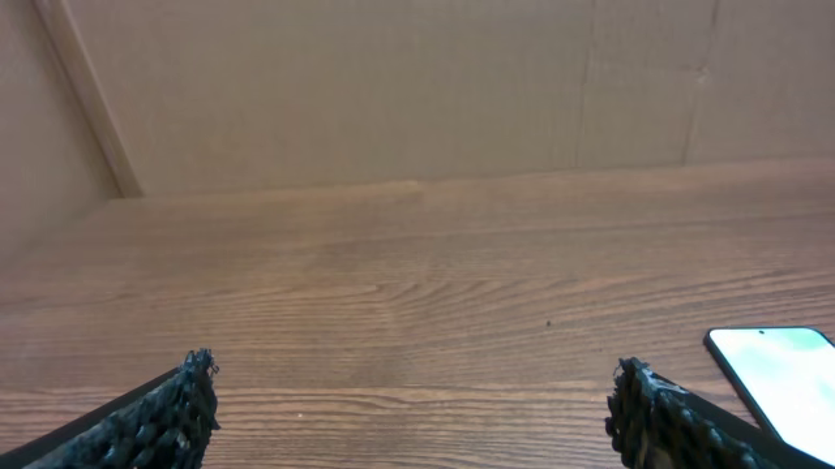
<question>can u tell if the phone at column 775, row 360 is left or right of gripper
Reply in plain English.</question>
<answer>Horizontally, the phone at column 775, row 360 is offset from the gripper to the right.</answer>
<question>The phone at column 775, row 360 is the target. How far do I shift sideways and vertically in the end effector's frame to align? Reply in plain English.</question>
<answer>To center the phone at column 775, row 360 on the tool axis, the gripper moves 0.242 metres to the right and 0.128 metres down.</answer>
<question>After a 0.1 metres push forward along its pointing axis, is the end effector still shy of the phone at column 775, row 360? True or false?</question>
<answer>true</answer>
